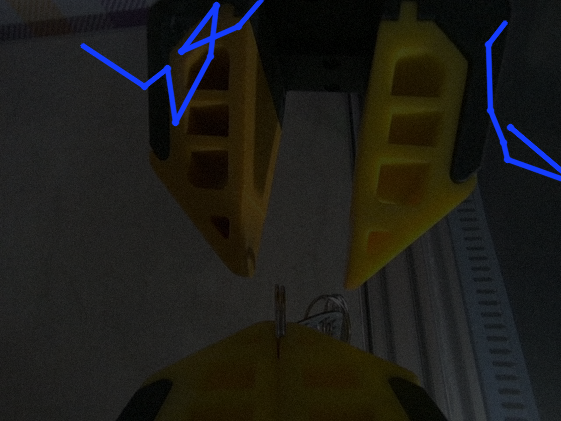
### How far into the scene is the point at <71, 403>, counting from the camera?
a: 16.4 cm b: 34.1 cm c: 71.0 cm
b: 34.1 cm

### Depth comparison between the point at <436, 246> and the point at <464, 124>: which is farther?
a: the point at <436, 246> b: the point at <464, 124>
a: the point at <436, 246>

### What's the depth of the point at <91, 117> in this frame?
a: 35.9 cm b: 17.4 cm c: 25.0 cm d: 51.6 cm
d: 51.6 cm

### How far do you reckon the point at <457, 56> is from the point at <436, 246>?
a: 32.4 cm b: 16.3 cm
a: 32.4 cm

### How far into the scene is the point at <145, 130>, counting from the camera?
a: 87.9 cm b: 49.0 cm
b: 49.0 cm

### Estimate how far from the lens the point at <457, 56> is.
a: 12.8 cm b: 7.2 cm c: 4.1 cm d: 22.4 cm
b: 7.2 cm

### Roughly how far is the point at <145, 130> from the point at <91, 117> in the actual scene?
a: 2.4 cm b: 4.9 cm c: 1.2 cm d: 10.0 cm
d: 10.0 cm

